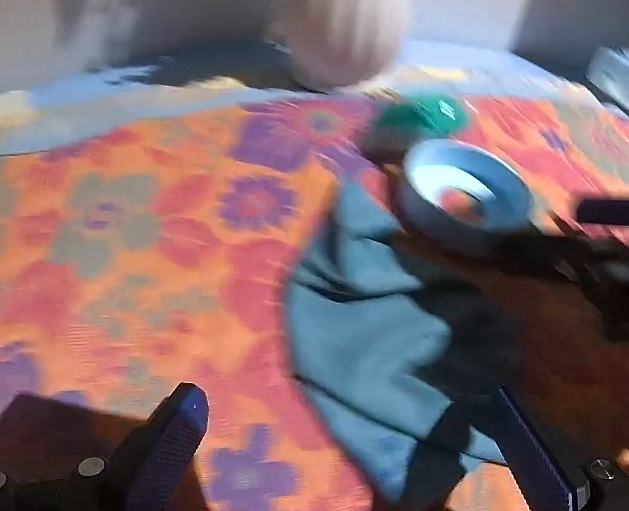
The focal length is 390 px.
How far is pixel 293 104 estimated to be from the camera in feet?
0.806

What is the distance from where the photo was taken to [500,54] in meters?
0.379

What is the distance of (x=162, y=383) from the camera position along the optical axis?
0.426ft

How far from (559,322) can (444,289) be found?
0.204 ft

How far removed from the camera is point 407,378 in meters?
0.127

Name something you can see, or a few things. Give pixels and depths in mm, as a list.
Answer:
- cloth [380, 333]: 139 mm

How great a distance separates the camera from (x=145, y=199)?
0.615 ft

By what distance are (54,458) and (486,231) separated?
20.4 centimetres

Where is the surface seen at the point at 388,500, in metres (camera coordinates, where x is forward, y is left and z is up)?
(0.107, -0.023, -0.080)

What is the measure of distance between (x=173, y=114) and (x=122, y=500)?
0.783 feet

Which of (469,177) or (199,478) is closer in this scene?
(199,478)

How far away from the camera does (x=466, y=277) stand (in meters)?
0.164

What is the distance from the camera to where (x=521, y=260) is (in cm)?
13.3

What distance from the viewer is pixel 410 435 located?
0.384 ft

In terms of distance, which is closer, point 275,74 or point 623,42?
point 275,74

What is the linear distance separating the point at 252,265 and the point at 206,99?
0.525ft

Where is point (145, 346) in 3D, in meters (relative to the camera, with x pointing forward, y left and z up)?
(0.139, 0.068, -0.035)

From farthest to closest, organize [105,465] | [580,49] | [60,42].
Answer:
[580,49] → [60,42] → [105,465]
